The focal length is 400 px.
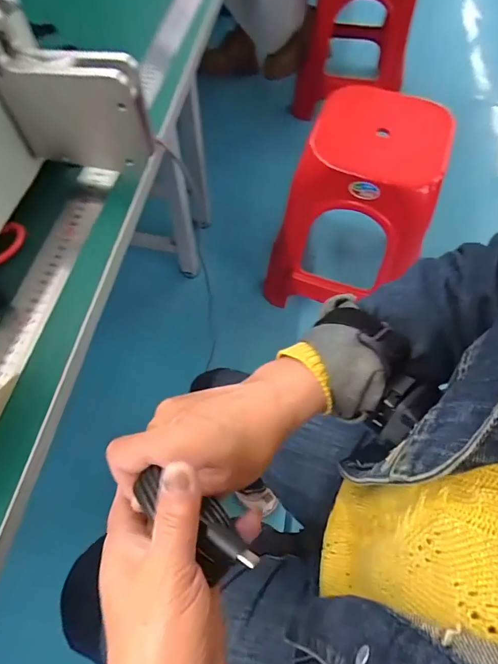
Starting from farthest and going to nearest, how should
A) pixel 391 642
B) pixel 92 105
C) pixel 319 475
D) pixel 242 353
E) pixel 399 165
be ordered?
1. pixel 242 353
2. pixel 399 165
3. pixel 319 475
4. pixel 92 105
5. pixel 391 642

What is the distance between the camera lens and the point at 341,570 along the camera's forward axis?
286mm

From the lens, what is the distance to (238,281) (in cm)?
138.9

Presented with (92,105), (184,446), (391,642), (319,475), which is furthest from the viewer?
(319,475)

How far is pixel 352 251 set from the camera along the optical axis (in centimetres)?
133.9

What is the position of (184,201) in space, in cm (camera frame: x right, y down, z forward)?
(-19.6, -39.3, 123.5)

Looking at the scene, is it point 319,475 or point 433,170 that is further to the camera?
point 433,170

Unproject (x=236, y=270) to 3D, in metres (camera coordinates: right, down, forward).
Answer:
(-0.043, -0.206, 1.367)

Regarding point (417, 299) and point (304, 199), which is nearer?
point (417, 299)

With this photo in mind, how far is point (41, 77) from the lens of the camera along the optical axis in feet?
1.063

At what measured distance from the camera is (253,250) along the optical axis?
52.21 inches

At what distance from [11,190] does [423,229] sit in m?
0.882

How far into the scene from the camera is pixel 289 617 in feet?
1.189

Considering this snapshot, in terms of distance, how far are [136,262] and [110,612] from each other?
3.897 ft

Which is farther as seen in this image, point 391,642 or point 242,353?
point 242,353

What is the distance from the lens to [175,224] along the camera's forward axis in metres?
1.290

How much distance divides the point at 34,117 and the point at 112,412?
1427 millimetres

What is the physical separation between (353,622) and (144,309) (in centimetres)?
135.0

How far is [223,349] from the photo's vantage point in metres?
1.556

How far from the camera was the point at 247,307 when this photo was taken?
145.2 cm

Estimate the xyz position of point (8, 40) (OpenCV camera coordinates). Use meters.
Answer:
(-0.191, -0.231, 0.330)

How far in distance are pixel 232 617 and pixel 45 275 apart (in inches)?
14.02

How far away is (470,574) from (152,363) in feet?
4.964
